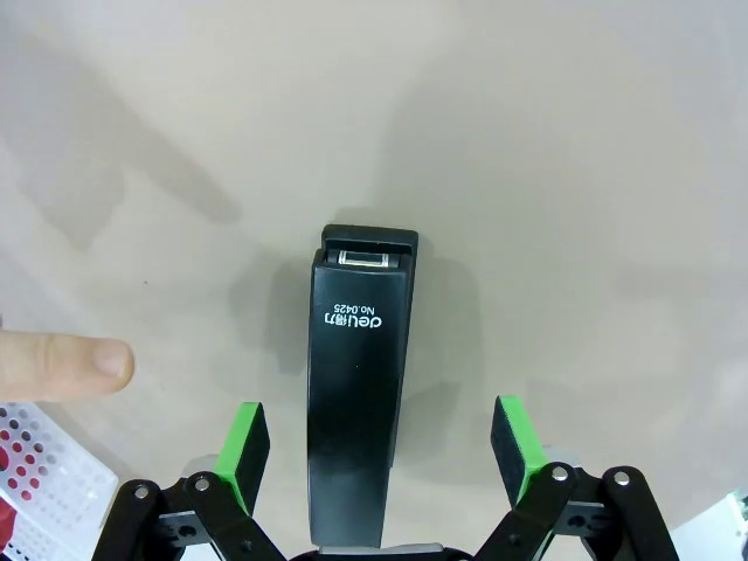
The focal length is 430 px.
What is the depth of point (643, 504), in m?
0.077
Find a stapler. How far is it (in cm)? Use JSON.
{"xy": [360, 329], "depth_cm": 12.1}
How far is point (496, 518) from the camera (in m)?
0.220
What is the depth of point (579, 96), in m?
0.116
